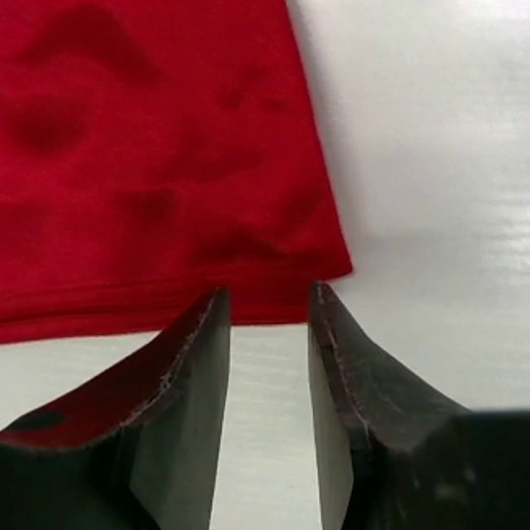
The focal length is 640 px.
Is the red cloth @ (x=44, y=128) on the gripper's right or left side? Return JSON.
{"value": "left"}
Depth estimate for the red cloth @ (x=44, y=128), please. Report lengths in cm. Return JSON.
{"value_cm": 18.8}
